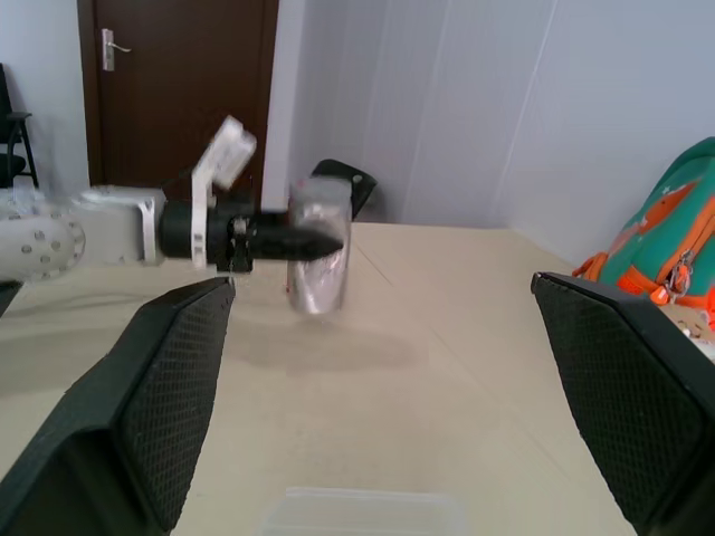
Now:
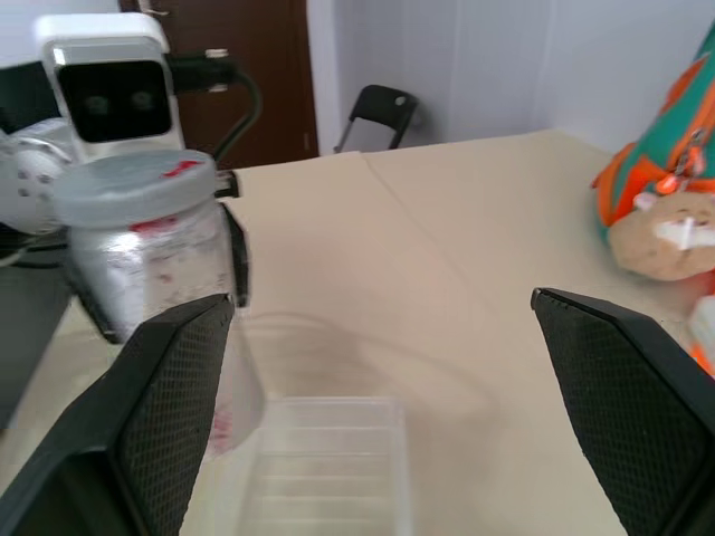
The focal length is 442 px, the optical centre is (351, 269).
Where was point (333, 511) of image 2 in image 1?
out of view
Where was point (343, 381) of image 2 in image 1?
[362, 472]
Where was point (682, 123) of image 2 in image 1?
[669, 242]
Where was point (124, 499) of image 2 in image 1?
on the gripper
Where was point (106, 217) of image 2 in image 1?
moved
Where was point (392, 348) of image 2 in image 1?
[410, 436]
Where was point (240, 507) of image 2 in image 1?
out of view
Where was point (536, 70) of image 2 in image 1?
[500, 175]
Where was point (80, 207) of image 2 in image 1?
moved
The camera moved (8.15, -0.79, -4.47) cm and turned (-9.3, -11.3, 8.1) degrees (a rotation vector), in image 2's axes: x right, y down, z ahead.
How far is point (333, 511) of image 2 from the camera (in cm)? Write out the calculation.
Match in image 1: out of view, so can't triangulate
Depth by eye ≈ 24.0 cm
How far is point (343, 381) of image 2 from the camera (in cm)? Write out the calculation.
Match in image 1: (362, 472)
Lens distortion: small
Corrected for the turn = (362, 472) rotated by (9.3, 11.3, -8.1) degrees = (471, 386)
Disparity in x = 471 − 343 = 128 px
Pixels from centre = 471 − 351 = 120 px
Depth = (focal length × move right − pixels from centre × move ahead) / disparity = (442 × 8.15 − 120 × (-4.47)) / 128 = (3602.3 − (-536.4)) / 128 = 4138.7 / 128 = 32.3 cm
